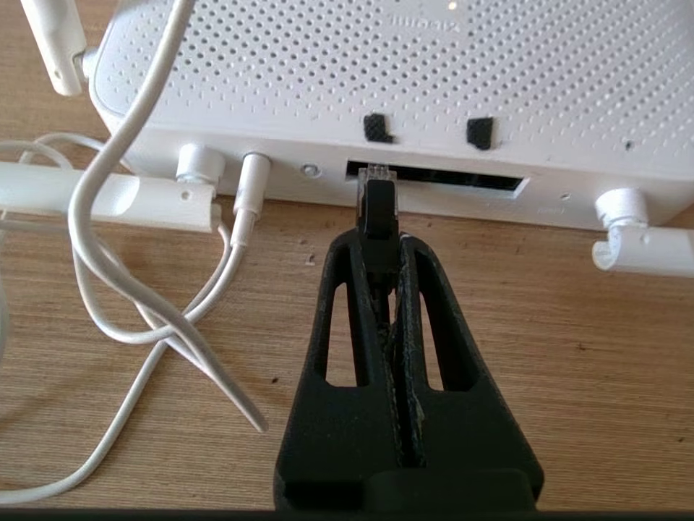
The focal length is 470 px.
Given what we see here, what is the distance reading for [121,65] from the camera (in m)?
0.14

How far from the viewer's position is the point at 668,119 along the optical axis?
0.14 m

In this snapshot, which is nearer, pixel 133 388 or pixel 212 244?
pixel 133 388

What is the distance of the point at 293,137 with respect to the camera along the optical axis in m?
0.13

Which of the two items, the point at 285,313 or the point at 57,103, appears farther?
the point at 57,103

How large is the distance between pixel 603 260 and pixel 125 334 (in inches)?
5.43

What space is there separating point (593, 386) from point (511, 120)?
0.279 ft

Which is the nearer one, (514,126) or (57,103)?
(514,126)

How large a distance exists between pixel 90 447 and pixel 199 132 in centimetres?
9.1

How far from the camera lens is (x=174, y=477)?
12.3 centimetres

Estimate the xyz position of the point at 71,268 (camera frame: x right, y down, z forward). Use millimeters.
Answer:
(-87, 3, 146)

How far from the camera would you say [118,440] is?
12.6 cm

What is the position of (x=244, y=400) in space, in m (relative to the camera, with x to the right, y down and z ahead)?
(-0.026, 0.036, 0.118)

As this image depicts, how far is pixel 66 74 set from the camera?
0.15m

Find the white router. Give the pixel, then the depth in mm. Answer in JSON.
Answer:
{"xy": [418, 80], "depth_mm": 139}

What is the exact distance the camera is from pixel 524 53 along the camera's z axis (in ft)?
0.47

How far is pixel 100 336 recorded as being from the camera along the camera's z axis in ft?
0.45

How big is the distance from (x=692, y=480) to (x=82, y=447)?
0.17 metres
